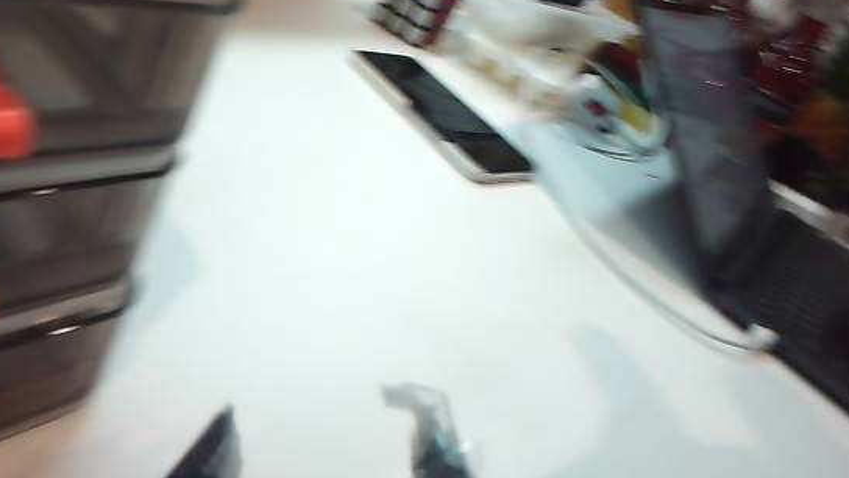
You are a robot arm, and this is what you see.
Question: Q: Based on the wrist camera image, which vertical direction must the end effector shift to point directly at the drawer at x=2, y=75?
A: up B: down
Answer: A

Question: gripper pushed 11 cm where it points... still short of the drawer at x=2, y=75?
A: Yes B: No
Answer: B

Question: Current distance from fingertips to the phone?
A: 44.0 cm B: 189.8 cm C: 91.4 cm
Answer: A

